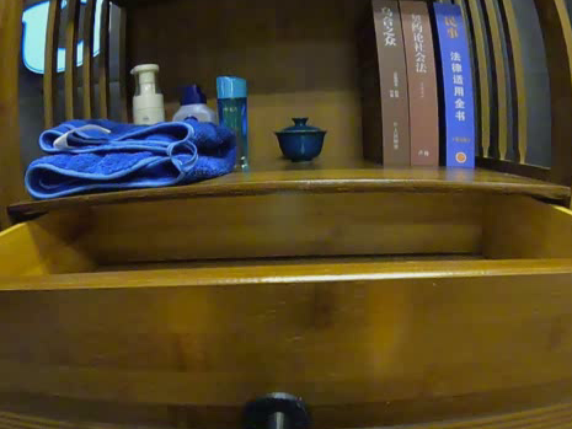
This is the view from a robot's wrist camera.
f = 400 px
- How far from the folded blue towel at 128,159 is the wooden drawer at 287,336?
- Around 24.9 centimetres.
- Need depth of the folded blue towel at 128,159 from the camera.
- Around 31.7 centimetres.
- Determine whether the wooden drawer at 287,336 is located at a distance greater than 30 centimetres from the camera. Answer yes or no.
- No.
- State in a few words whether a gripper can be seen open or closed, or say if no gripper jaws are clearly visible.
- No gripper jaws clearly visible
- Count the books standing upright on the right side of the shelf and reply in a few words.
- Three books
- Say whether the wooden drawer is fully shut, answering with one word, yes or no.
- No
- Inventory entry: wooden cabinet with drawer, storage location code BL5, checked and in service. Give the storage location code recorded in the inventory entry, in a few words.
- BL5
